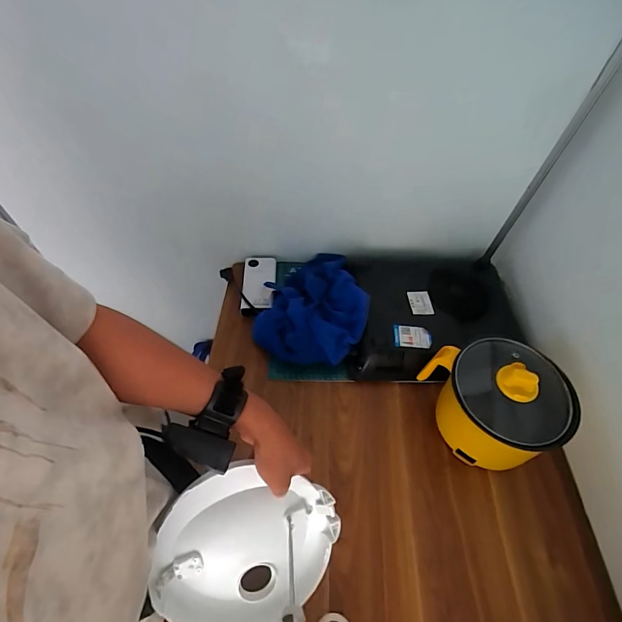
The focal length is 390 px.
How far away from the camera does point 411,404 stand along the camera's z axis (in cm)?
65.8

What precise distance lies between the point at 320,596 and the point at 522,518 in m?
0.307

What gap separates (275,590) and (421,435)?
305 mm

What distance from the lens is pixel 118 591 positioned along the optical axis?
287mm

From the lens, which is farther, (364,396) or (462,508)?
(364,396)

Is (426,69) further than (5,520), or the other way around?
(426,69)

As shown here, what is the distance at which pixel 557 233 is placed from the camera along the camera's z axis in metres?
0.759

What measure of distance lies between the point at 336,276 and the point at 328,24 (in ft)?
1.854

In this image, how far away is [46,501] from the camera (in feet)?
0.826

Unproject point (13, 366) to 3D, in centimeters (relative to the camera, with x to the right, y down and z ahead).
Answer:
(-19.5, 3.6, 25.2)

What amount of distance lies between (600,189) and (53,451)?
0.887 meters

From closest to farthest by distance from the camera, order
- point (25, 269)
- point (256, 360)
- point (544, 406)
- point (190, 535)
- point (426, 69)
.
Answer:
point (25, 269) → point (426, 69) → point (190, 535) → point (544, 406) → point (256, 360)

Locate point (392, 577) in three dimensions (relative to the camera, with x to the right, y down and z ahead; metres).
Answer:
(0.109, 0.356, 0.516)

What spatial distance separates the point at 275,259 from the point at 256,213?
17.9 cm

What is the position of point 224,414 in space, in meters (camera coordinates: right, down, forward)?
(-0.089, 0.106, 0.397)

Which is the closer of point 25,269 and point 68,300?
point 25,269

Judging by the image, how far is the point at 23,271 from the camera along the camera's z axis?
0.916ft

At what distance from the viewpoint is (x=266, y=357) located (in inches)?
27.83

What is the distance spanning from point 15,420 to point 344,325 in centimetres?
52.5

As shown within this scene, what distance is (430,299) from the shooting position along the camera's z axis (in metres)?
0.732

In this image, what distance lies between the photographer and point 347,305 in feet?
2.344

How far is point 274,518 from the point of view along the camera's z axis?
0.475 meters

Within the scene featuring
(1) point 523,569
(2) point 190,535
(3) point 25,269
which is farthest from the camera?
(1) point 523,569
